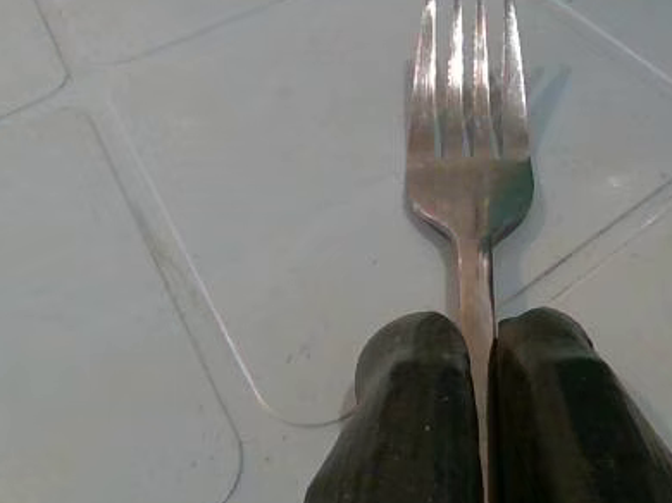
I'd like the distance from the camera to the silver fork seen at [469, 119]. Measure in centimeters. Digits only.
13.9
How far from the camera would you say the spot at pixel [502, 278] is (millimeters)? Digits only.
120
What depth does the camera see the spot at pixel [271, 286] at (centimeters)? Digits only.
12.5
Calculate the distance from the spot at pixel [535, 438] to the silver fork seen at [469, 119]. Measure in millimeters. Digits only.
84
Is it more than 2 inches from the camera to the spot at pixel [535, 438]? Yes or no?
yes
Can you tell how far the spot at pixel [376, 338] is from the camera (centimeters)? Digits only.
11.0
